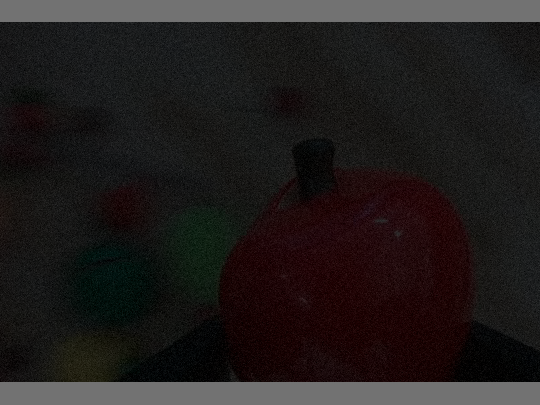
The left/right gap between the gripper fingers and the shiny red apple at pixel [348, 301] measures 0.3 cm to the left.
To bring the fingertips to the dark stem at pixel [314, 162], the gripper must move 1.0 cm to the left, 4.3 cm up and 0.4 cm back.
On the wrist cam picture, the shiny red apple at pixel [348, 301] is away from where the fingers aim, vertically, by 2.0 cm up.
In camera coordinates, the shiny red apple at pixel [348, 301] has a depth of 8.1 cm.
